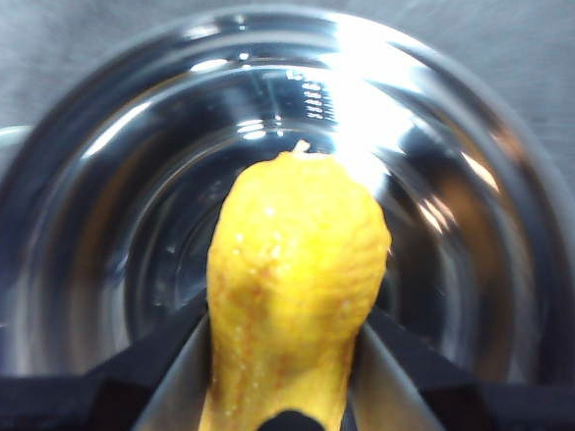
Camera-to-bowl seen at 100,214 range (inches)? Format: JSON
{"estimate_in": 8.5}

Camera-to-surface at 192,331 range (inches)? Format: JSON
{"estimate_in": 3.8}

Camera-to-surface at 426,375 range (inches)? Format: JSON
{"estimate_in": 3.0}

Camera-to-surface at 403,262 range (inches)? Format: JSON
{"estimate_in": 9.3}

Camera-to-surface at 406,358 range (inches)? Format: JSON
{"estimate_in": 3.2}

